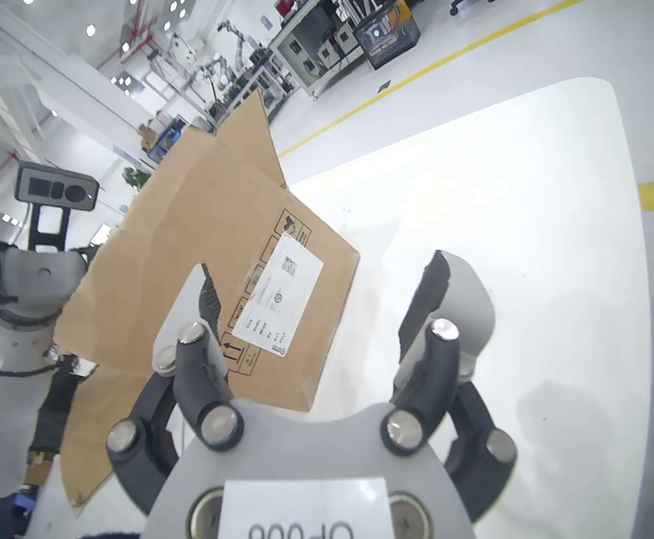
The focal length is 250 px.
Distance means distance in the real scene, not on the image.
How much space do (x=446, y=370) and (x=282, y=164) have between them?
10.704 feet

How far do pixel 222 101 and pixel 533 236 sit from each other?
648.9cm

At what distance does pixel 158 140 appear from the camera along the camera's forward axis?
617.1 centimetres

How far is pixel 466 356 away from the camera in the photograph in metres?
0.076

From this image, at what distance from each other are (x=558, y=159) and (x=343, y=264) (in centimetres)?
27.8

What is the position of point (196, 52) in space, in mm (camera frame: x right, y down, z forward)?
(-2700, -4745, 5311)

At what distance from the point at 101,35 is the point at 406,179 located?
8.432 meters

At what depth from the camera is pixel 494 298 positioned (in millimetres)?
227

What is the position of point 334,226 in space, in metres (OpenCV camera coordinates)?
(0.034, -0.066, 0.479)

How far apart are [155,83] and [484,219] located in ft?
26.176

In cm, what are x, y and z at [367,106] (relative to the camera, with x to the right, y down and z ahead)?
(46.6, -142.2, 221.3)

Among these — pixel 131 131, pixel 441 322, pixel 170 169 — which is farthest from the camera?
pixel 131 131

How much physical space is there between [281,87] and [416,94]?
440.1cm

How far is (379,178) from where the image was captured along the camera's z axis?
0.453 metres

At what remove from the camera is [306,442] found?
0.178 feet

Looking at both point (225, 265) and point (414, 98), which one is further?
point (414, 98)

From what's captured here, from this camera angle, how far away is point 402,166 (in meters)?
0.424

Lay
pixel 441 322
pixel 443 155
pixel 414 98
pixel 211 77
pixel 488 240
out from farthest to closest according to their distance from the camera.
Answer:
pixel 211 77 → pixel 414 98 → pixel 443 155 → pixel 488 240 → pixel 441 322

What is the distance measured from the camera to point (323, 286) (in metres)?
0.335

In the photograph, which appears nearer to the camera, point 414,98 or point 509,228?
point 509,228

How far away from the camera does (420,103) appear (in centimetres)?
163.0

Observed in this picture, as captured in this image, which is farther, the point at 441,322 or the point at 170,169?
the point at 170,169

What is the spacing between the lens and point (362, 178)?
49.5cm
